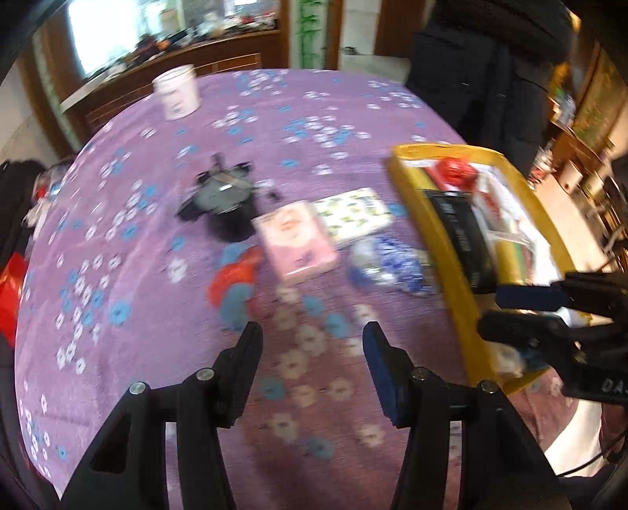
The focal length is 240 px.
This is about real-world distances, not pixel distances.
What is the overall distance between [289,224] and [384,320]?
0.126 meters

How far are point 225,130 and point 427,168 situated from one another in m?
0.332

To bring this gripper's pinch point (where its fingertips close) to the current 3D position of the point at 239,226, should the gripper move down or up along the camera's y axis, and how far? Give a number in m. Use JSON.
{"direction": "up", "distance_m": 0.072}

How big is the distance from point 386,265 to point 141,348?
0.251 metres

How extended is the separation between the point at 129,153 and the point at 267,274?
40.5cm

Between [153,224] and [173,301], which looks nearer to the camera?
[173,301]

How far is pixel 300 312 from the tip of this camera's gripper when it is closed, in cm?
8.2

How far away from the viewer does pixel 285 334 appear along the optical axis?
7.94 inches

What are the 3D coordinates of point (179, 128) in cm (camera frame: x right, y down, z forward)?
(-26.4, -26.8, 36.8)

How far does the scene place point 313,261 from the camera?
0.211 metres

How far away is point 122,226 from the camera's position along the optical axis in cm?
25.2

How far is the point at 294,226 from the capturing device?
0.226 m

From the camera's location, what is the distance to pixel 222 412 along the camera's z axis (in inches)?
2.45

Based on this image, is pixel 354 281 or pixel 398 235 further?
pixel 398 235

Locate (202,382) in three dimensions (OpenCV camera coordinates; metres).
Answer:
(-0.037, 0.040, 0.069)

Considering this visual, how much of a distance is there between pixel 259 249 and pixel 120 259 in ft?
0.606

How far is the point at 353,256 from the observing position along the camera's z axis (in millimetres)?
226

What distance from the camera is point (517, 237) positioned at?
198mm

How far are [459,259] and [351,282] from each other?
0.116 metres

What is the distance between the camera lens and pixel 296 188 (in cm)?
28.2

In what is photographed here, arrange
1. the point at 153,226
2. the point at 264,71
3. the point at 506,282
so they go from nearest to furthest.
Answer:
the point at 506,282 < the point at 153,226 < the point at 264,71

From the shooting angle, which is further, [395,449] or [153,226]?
[153,226]

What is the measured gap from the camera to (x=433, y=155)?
11.59 inches

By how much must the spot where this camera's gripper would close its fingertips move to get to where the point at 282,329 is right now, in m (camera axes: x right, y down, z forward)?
(-0.026, 0.022, 0.073)

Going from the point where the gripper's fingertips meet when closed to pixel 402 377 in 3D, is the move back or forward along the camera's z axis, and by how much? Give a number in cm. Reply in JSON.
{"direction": "back", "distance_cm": 5.6}

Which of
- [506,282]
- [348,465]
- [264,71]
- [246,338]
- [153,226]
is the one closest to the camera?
[246,338]

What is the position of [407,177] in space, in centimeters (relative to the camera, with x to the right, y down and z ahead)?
(11.0, -10.1, 25.4)
